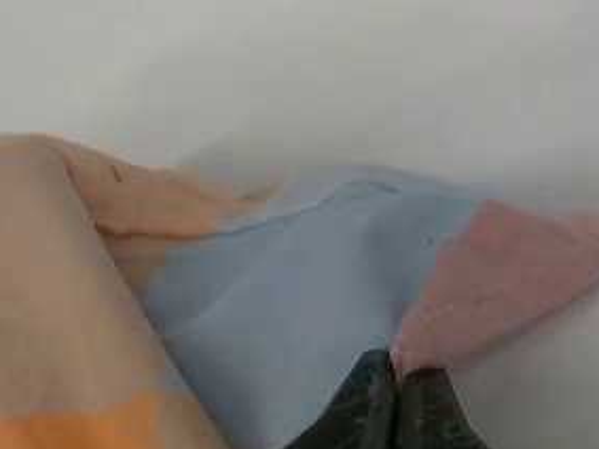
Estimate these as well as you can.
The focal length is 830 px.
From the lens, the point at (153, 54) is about 16.9 inches away.
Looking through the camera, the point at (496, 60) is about 13.4 inches away.
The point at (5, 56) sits 18.7 inches from the camera.
